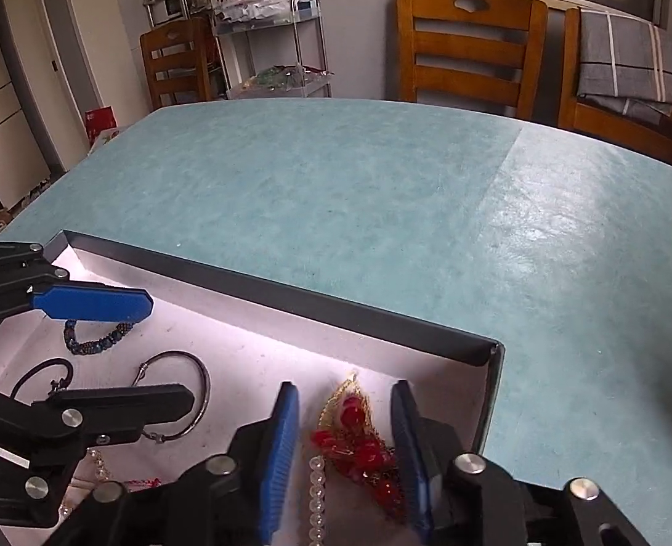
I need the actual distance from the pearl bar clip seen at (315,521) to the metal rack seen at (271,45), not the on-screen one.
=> 143.9 centimetres
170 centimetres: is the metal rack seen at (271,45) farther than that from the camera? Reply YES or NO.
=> NO
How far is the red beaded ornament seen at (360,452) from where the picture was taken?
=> 13.3 centimetres
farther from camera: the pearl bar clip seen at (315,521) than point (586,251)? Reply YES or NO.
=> NO
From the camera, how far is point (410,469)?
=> 8.0 centimetres
